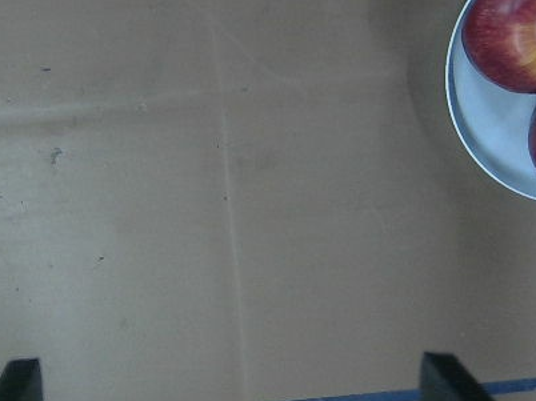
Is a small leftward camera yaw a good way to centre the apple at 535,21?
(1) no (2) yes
1
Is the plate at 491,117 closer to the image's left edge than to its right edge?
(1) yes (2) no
2
